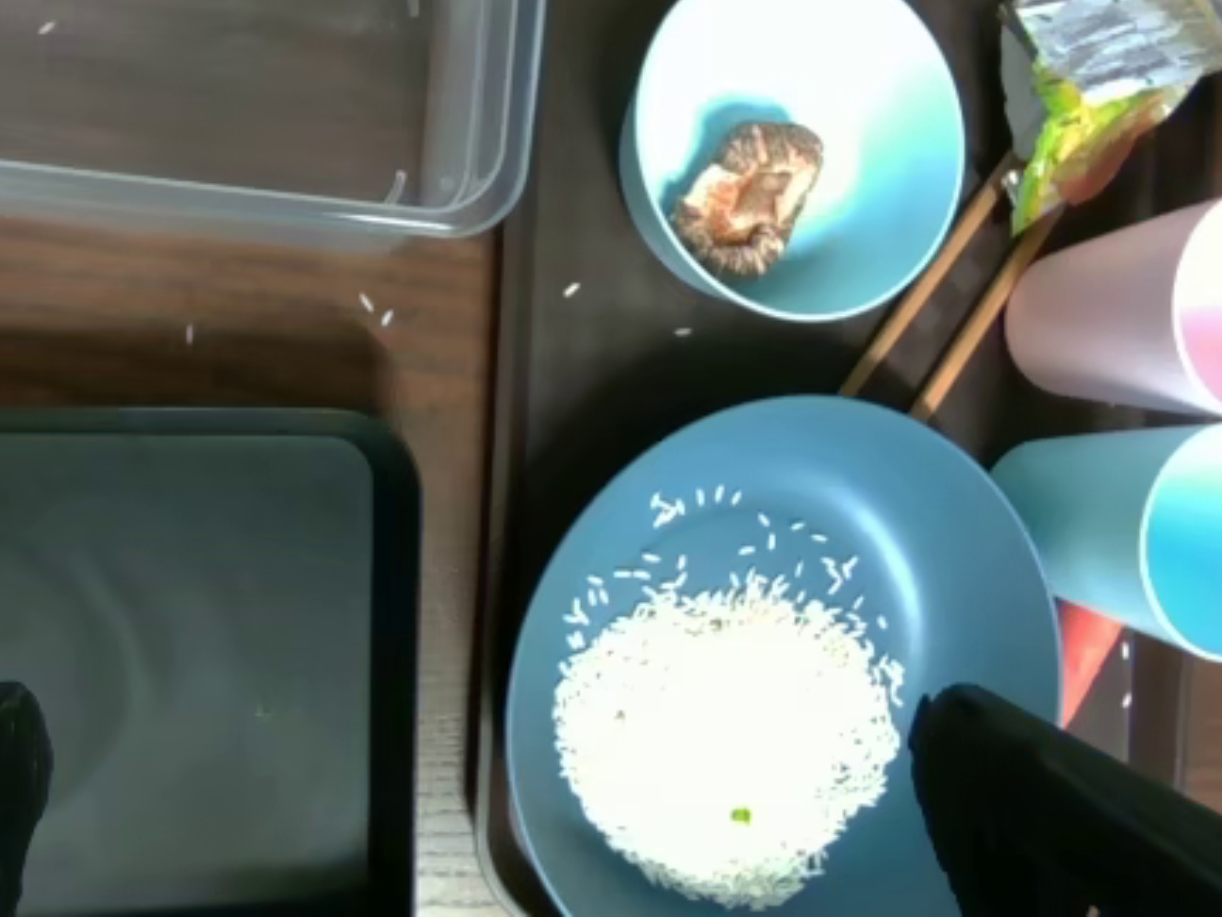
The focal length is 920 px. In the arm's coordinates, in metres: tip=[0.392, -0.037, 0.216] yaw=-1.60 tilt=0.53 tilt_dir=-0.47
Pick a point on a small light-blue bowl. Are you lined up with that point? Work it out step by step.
Small light-blue bowl: pixel (793, 41)
Going straight down, the gripper lands at: (322, 521)
Offset right in the image ≈ 0.160 m
Offset up in the image ≈ 0.171 m
Image right, in the arm's axes = (cos(yaw), sin(yaw)) = (cos(-1.60), sin(-1.60)) = (-0.029, -1.000)
Image up, in the arm's axes = (-sin(yaw), cos(yaw)) = (1.000, -0.029)
Move = offset right × image right + offset up × image up = 0.160 × (-0.029, -1.000) + 0.171 × (1.000, -0.029) = (0.166, -0.165) m
New position = tip + move = (0.392, -0.037) + (0.166, -0.165) = (0.558, -0.202) m
Distance to move = √(0.166² + (-0.165)²) = 0.234 m
Lined up (within 0.02 m)? 0.234 ≥ 0.02, so no
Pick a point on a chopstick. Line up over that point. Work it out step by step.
Chopstick: pixel (980, 208)
Going straight down, the gripper lands at: (322, 521)
Offset right in the image ≈ 0.253 m
Offset up in the image ≈ 0.121 m
Image right, in the arm's axes = (cos(yaw), sin(yaw)) = (cos(-1.60), sin(-1.60)) = (-0.029, -1.000)
Image up, in the arm's axes = (-sin(yaw), cos(yaw)) = (1.000, -0.029)
Move = offset right × image right + offset up × image up = 0.253 × (-0.029, -1.000) + 0.121 × (1.000, -0.029) = (0.114, -0.257) m
New position = tip + move = (0.392, -0.037) + (0.114, -0.257) = (0.506, -0.294) m
Distance to move = √(0.114² + (-0.257)²) = 0.281 m
Already lined up (within 0.02 m)? 0.281 ≥ 0.02, so no
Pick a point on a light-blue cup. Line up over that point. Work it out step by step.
Light-blue cup: pixel (1175, 519)
Going straight down, the gripper lands at: (322, 521)
Offset right in the image ≈ 0.298 m
Offset up in the image ≈ 0.003 m
Image right, in the arm's axes = (cos(yaw), sin(yaw)) = (cos(-1.60), sin(-1.60)) = (-0.029, -1.000)
Image up, in the arm's axes = (-sin(yaw), cos(yaw)) = (1.000, -0.029)
Move = offset right × image right + offset up × image up = 0.298 × (-0.029, -1.000) + 0.003 × (1.000, -0.029) = (-0.006, -0.298) m
New position = tip + move = (0.392, -0.037) + (-0.006, -0.298) = (0.386, -0.335) m
Distance to move = √((-0.006)² + (-0.298)²) = 0.298 m
Already lined up (within 0.02 m)? 0.298 ≥ 0.02, so no
